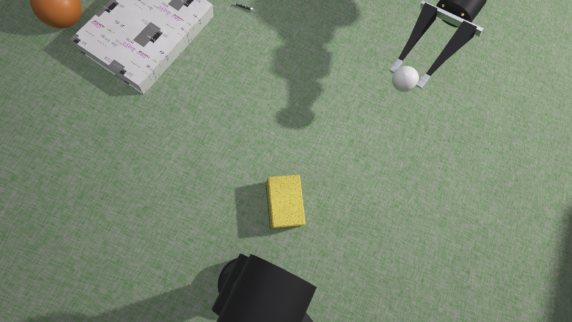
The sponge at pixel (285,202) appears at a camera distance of 0.604 m.
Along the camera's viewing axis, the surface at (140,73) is 0.628 m out.
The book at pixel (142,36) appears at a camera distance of 0.647 m.
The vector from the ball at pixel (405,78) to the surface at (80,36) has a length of 0.560 m.
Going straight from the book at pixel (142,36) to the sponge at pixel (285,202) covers 0.391 m.
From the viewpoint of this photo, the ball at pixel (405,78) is 0.584 m away.
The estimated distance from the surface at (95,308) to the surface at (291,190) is 0.356 m.
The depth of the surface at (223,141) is 0.657 m.
